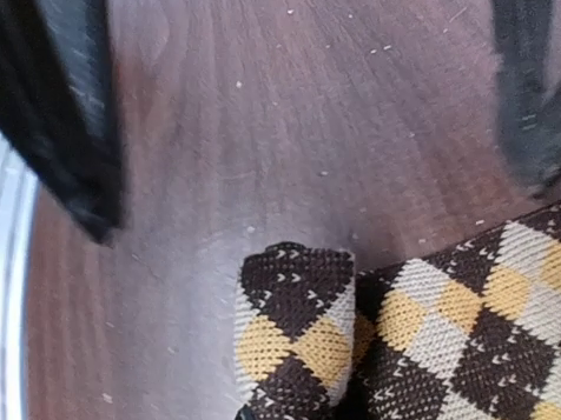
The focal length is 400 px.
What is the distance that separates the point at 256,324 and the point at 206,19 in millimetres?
180

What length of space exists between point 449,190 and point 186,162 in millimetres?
101

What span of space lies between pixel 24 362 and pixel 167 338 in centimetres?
8.8

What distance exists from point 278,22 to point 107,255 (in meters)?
0.13

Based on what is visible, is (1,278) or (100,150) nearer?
(100,150)

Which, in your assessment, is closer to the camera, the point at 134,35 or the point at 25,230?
the point at 25,230

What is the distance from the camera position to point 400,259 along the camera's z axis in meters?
0.11

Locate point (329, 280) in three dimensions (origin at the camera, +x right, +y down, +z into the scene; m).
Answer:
(0.011, 0.016, 0.087)

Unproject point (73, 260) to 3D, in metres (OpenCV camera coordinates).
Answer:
(-0.093, 0.023, 0.163)

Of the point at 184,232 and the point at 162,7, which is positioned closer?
the point at 184,232

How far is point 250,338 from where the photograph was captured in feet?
0.28

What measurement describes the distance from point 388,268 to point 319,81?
0.267 feet

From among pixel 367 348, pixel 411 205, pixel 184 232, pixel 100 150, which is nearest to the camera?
pixel 100 150

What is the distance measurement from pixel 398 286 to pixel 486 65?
8.8cm

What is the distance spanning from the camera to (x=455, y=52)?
132 mm

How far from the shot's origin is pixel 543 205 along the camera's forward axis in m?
0.10

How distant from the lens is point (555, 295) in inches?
3.24

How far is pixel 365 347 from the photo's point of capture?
9.5 centimetres

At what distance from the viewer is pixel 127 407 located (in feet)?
0.40

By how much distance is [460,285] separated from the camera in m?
0.09

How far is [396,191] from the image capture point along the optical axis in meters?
0.12

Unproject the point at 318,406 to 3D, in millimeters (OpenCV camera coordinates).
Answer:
(8, 41, 76)

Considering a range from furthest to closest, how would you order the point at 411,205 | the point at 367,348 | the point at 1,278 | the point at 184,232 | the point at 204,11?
the point at 204,11, the point at 1,278, the point at 184,232, the point at 411,205, the point at 367,348
